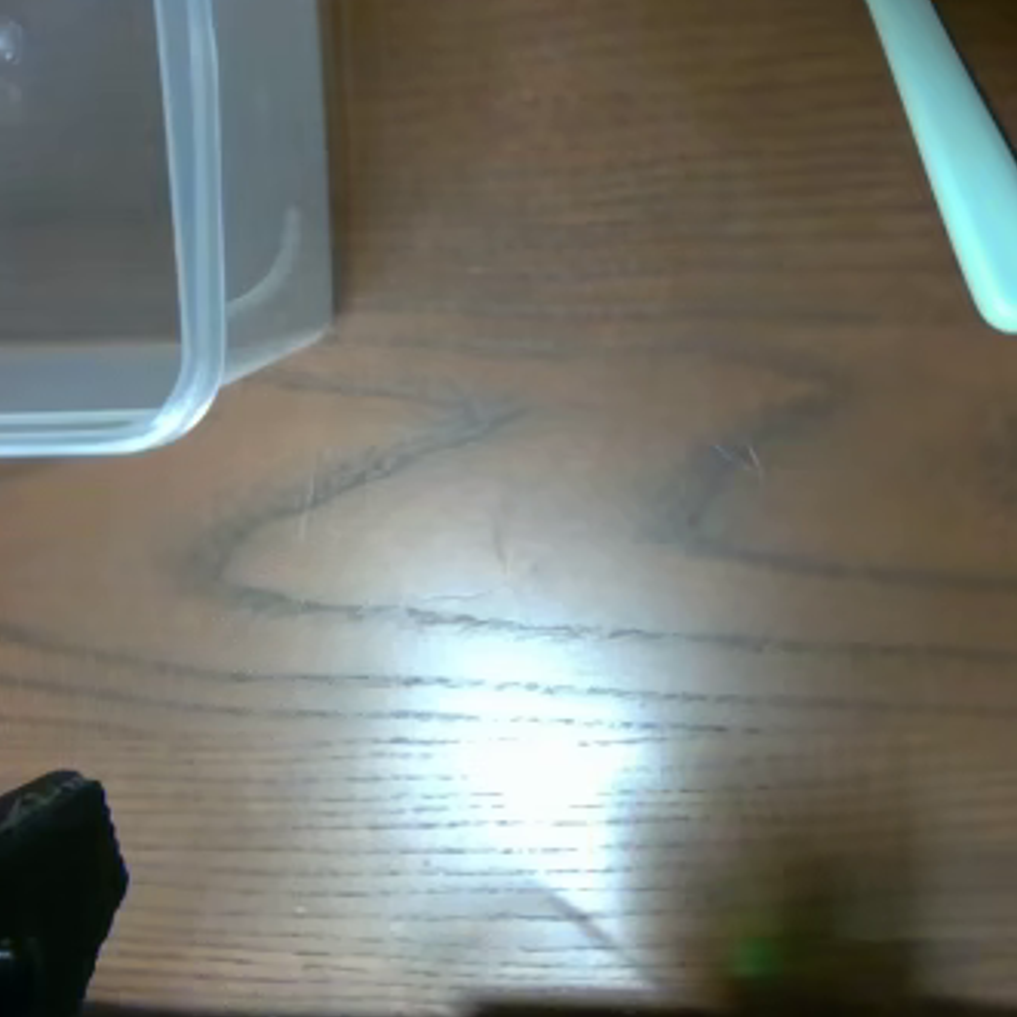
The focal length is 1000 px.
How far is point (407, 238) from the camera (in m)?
0.260
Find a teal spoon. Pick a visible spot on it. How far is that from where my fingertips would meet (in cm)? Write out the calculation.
Where the fingertips would meet: at (575, 869), depth: about 9.5 cm
Teal spoon: at (993, 216), depth: about 23.8 cm
Forward = object depth - fingertip depth = 23.8 - 9.5 = 14.3 cm
Right of the fingertips: about 10.0 cm
Down from the fingertips: about -10.4 cm
Straight-line distance = sqrt(forward^2 + right^2 + down^2) = sqrt(14.3^2 + 10.0^2 + (-10.4)^2) = 20.3 cm
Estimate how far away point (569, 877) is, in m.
0.301
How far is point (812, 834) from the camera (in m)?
0.289
